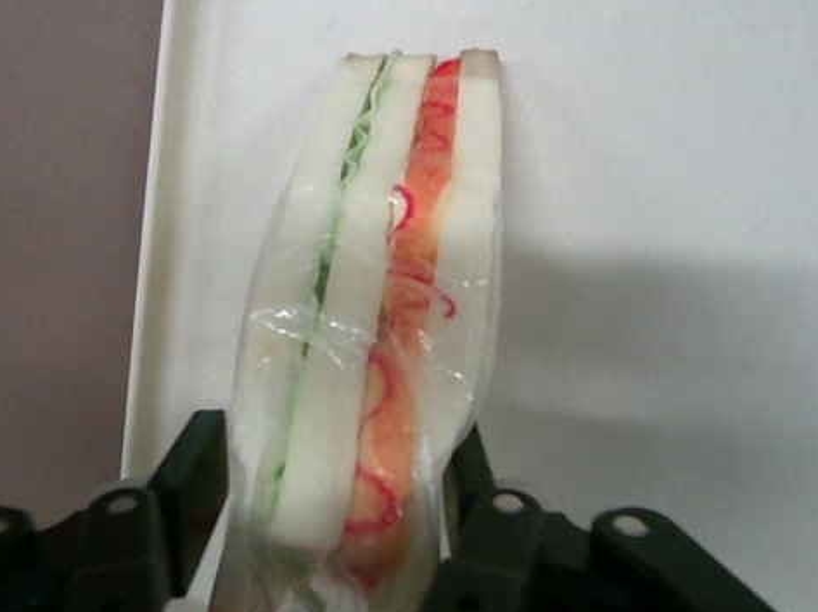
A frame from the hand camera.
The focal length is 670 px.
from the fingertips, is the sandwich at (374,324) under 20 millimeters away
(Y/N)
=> N
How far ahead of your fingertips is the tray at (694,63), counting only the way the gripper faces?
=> 46 millimeters
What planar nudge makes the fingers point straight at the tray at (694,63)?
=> 102 millimeters to the right; 94 millimeters up
